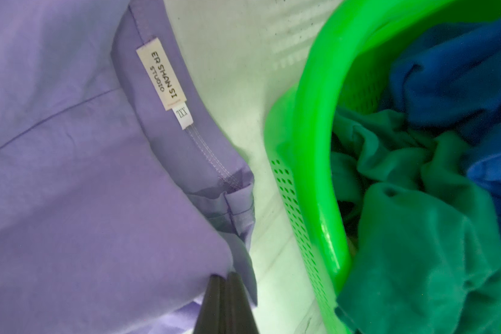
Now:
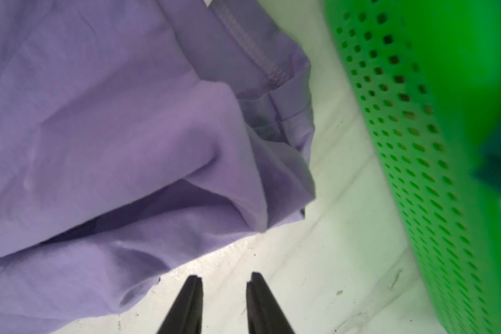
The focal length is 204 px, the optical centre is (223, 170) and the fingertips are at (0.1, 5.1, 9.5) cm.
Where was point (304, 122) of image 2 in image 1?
[249, 217]
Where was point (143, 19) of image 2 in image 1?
[123, 133]
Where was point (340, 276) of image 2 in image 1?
[270, 329]
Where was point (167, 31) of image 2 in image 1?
[144, 143]
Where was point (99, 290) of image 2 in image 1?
out of view
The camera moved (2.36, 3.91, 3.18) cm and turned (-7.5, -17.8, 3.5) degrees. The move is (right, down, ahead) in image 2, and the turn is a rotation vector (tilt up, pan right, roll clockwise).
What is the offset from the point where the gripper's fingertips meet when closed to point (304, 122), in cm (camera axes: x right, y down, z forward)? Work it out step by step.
Same point in image 1: (249, 217)
Lens distortion: small, but non-square pixels can throw off triangulation
Depth ≈ 13.0 cm
Right of the camera ≈ 5.2 cm
Down from the camera ≈ -2.9 cm
From the fingertips = (right, down, depth) − fingertips = (5.2, -2.9, 13.0) − (0.1, 5.1, 9.5) = (5.1, -8.0, 3.5) cm
Between the fingers? no
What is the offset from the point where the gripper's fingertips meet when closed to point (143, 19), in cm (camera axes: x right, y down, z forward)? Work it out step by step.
Same point in image 1: (123, 133)
Lens distortion: small
Without the rotation = (123, 133) rotated by (7.5, 17.8, -3.5) degrees = (189, 113)
Parallax in y = 113 − 19 = 94 px
Pixels from centre = 113 − 170 = -57 px
Depth = (focal length × move down − pixels from centre × move ahead) / parallax = (204 × 3.91 − (-57) × 3.18) / 94 = (797.64 − (-181.26)) / 94 = 978.9 / 94 = 10.4 cm
Right of the camera ≈ -4.1 cm
Down from the camera ≈ -7.2 cm
From the fingertips = (right, down, depth) − fingertips = (-4.1, -7.2, 10.4) − (0.1, 5.1, 9.5) = (-4.2, -12.3, 0.9) cm
Between the fingers? no
